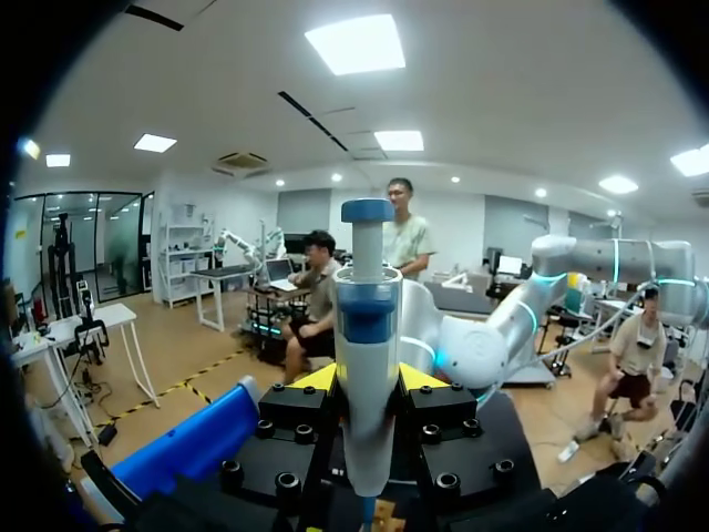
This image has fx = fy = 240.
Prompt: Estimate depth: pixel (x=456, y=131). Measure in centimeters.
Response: 226.2

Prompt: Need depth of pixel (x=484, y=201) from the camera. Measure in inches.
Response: 185.3

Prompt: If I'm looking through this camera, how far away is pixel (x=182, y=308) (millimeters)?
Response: 3205

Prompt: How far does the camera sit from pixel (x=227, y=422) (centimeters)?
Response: 20.9

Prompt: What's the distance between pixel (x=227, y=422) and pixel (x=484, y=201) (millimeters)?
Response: 5683

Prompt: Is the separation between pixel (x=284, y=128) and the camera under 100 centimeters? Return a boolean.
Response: false

